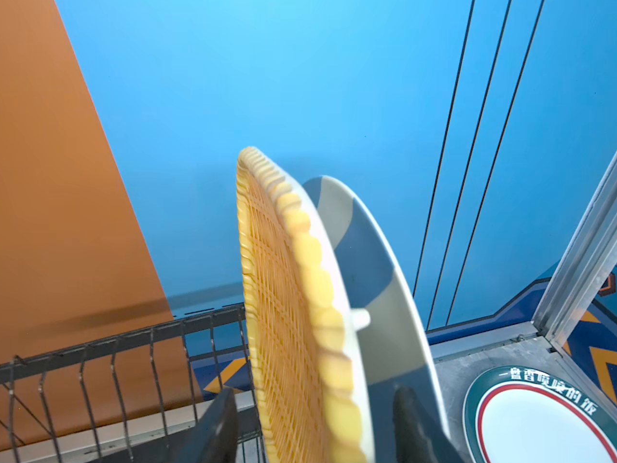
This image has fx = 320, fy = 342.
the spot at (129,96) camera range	25.9 centimeters.
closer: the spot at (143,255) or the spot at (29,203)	The spot at (29,203).
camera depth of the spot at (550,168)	39.9 centimeters.
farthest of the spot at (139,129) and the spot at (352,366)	The spot at (139,129).
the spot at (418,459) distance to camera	7.6 centimeters.
